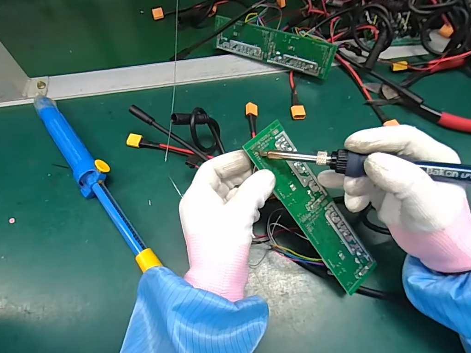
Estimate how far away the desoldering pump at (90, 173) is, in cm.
36.4
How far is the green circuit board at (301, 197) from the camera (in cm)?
28.4
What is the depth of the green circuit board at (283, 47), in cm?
42.3
